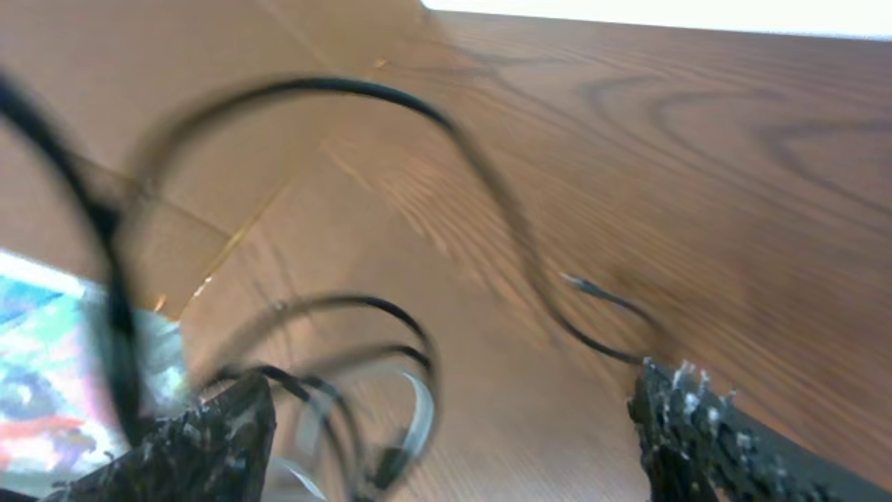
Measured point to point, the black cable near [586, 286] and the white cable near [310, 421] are 35.8 centimetres apart.
